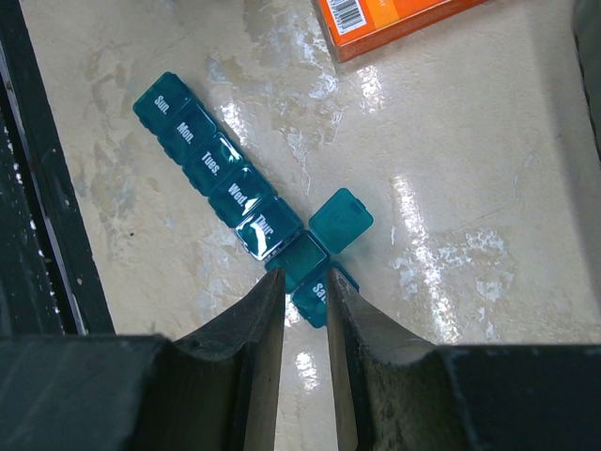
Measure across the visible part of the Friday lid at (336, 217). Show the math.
True span ≈ 2.8 cm
Edge pixels: (324, 204), (355, 238)
Span in pixels = √((355 - 324)² + (238 - 204)²) = 46 px
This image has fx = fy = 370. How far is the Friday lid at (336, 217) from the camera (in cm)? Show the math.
Depth = focal length × true span / span in pixels = 370 × 2.8 / 46 = 22.5 cm
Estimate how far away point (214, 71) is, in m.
0.27
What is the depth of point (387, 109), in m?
0.25
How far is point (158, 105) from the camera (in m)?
0.25
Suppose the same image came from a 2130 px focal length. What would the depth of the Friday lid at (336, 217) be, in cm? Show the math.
Depth = focal length × true span / span in pixels = 2130 × 2.8 / 46 = 129.7 cm
